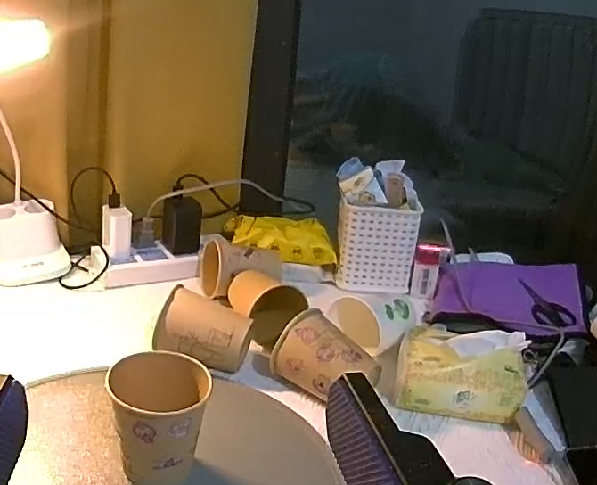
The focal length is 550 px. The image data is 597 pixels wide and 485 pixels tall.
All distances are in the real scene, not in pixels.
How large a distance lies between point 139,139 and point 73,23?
171 mm

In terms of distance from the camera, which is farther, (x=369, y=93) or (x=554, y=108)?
(x=554, y=108)

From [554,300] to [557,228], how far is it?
0.563m

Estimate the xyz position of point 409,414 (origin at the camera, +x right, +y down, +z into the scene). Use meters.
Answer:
(0.108, 0.157, 0.492)

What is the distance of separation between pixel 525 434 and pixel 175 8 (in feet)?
1.969

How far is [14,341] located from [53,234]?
0.200 meters

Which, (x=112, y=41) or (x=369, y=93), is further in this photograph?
(x=369, y=93)

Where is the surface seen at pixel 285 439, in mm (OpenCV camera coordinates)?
(-6, 163, 440)

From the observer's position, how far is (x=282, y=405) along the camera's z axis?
1.584ft

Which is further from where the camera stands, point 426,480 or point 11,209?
point 11,209

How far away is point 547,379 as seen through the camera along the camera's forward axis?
1.709 ft

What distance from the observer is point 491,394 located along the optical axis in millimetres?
471

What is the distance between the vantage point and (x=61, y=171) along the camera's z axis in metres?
0.648

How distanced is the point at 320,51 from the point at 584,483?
69.2 centimetres

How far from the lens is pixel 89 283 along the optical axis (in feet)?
2.057

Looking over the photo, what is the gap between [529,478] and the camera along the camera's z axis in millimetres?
417

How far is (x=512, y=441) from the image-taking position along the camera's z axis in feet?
1.511

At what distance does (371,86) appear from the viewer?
34.08 inches

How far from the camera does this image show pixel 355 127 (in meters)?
0.875

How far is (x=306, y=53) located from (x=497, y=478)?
0.643 m

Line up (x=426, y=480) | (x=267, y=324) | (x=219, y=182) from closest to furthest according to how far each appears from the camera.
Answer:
1. (x=426, y=480)
2. (x=267, y=324)
3. (x=219, y=182)

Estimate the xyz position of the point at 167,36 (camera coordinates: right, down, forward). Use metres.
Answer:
(-0.152, -0.253, 0.628)

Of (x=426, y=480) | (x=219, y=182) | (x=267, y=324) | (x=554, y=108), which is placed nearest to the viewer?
(x=426, y=480)
